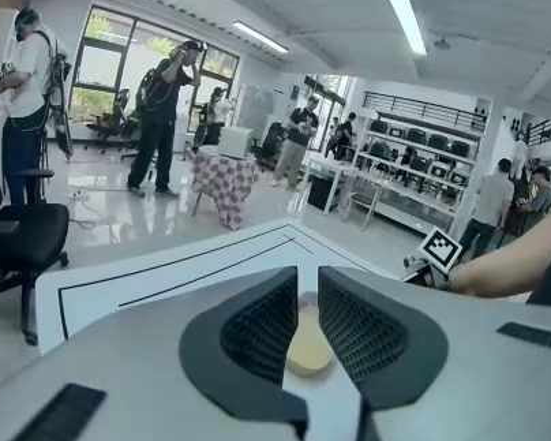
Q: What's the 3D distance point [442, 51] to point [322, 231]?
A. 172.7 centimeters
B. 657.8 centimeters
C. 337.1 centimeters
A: C
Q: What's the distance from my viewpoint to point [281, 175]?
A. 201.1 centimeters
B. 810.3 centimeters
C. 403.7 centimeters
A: C
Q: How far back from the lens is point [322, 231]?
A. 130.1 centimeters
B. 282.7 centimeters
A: B
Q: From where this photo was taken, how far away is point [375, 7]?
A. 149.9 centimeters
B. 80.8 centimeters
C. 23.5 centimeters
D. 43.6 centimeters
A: A
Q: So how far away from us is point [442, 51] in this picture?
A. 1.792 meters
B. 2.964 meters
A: A
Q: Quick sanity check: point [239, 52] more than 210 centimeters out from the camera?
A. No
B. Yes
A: B
